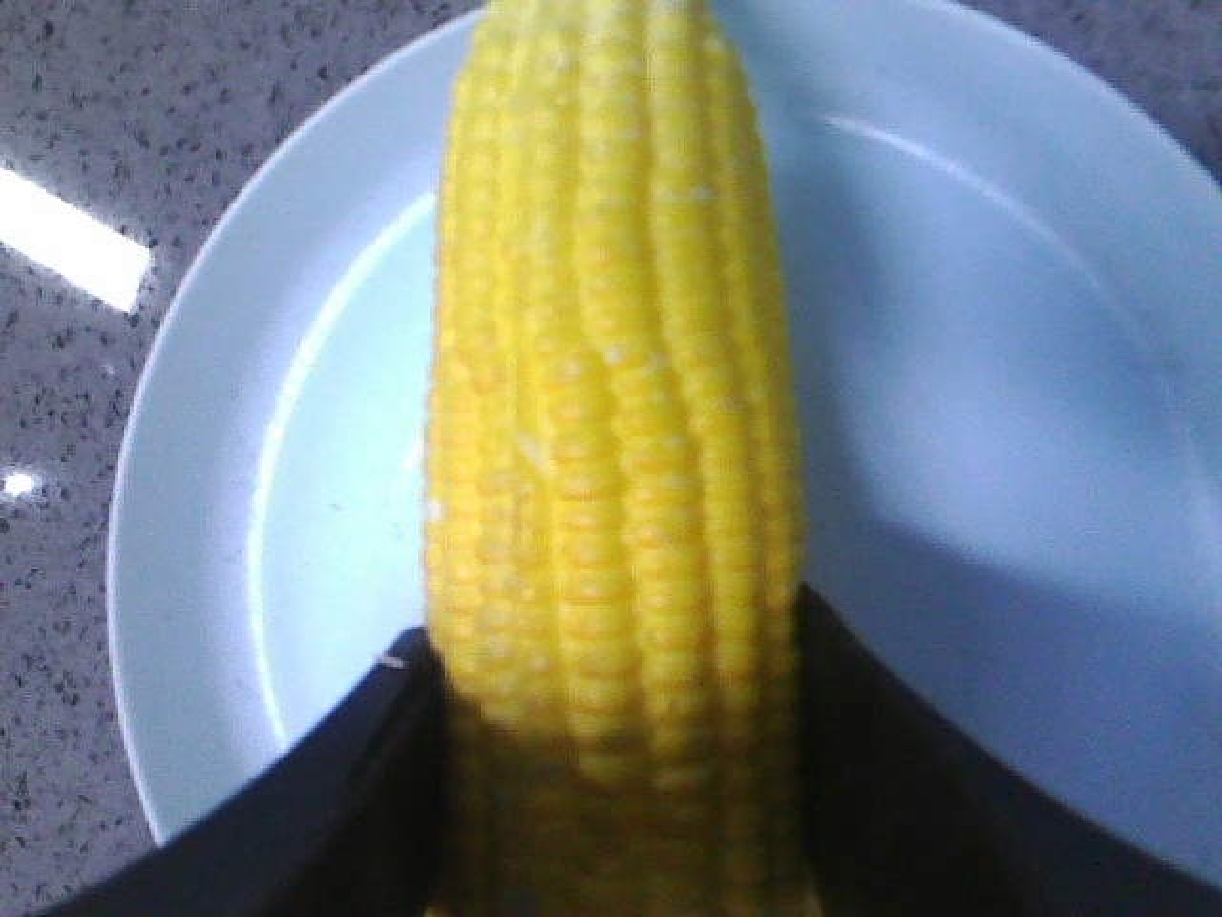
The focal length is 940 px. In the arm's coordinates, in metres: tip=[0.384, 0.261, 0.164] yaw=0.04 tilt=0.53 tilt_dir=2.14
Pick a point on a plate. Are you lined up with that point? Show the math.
Plate: at (1003, 243)
Going straight down, the gripper lands at: (629, 694)
Gap right in the image ≈ 0.048 m
Gap up in the image ≈ 0.060 m
Image right, in the arm's axes = (cos(yaw), sin(yaw)) = (cos(0.04), sin(0.04)) = (0.999, 0.040)
Image up, in the arm's axes = (-sin(yaw), cos(yaw)) = (-0.040, 0.999)
Move = gap right × image right + gap up × image up = 0.048 × (0.999, 0.040) + 0.060 × (-0.040, 0.999) = (0.046, 0.062) m
Goal = tip + move = (0.384, 0.261) + (0.046, 0.062) = (0.430, 0.323) m
Distance to move = √(0.046² + 0.062²) = 0.077 m
Lined up (within 0.02 m)? 0.077 ≥ 0.02, so no
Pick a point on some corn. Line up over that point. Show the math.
Corn: at (613, 530)
Going straight down, the gripper lands at: (629, 694)
Gap right in the image ≈ 0.002 m
Gap up in the image ≈ 0.020 m
Image right, in the arm's axes = (cos(yaw), sin(yaw)) = (cos(0.04), sin(0.04)) = (0.999, 0.040)
Image up, in the arm's axes = (-sin(yaw), cos(yaw)) = (-0.040, 0.999)
Move = gap right × image right + gap up × image up = 0.002 × (0.999, 0.040) + 0.020 × (-0.040, 0.999) = (0.001, 0.020) m
Goal = tip + move = (0.384, 0.261) + (0.001, 0.020) = (0.385, 0.281) m
Distance to move = √(0.001² + 0.020²) = 0.02002 m
Lined up already (within 0.02 m)? 0.02002 ≥ 0.02, so no
